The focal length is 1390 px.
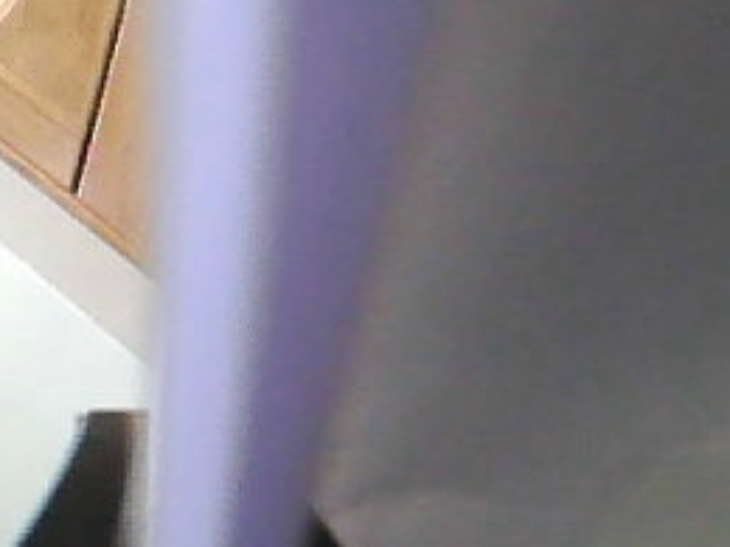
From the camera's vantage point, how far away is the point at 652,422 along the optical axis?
1.496 ft

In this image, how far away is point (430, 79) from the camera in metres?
0.388

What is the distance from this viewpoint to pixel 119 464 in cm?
10.3

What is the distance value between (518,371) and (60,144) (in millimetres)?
661

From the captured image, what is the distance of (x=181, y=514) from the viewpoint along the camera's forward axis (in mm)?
108

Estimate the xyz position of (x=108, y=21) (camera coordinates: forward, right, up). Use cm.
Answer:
(91.6, -17.3, 17.1)

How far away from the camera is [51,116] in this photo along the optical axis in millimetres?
1022

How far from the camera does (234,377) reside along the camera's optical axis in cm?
9.1

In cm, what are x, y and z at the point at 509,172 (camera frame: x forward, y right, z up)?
(41.0, 4.1, 2.9)

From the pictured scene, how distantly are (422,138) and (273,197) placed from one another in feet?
0.644

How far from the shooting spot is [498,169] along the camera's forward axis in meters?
0.409

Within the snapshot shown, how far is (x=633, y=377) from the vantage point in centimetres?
44.6

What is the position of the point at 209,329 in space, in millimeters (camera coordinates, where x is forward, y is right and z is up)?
(99, -11, -4)

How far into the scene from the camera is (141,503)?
0.321 ft
